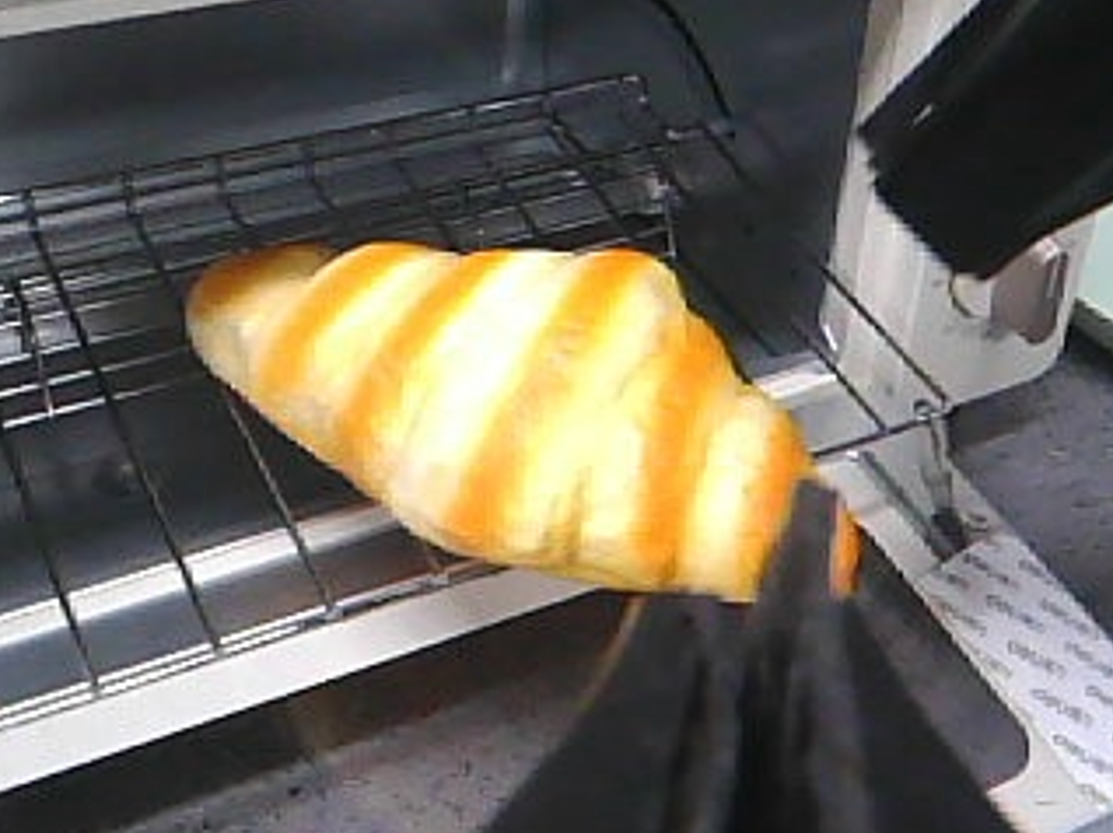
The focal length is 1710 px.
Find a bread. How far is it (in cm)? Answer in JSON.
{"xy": [540, 411], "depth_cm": 34.6}
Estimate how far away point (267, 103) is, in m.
0.535
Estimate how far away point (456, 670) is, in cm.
43.5
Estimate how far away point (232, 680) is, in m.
0.381
